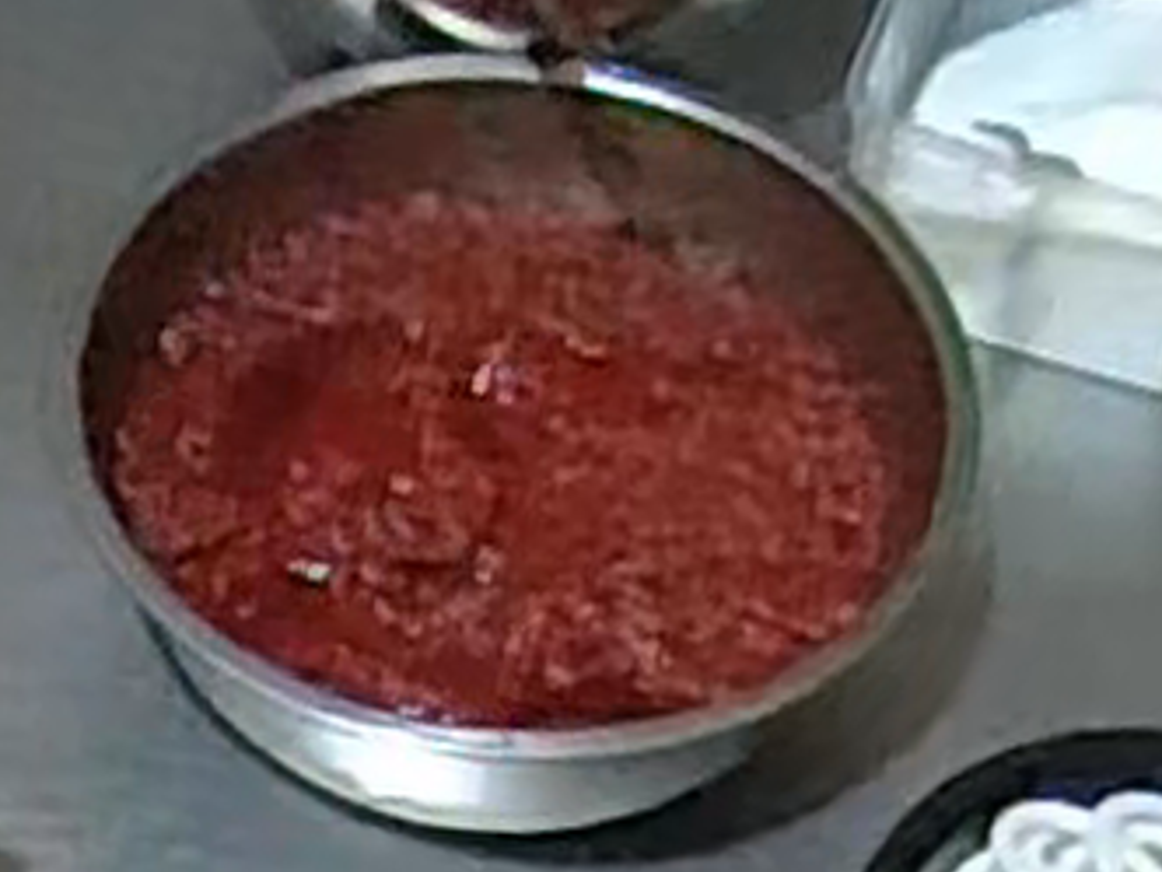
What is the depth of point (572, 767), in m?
0.726
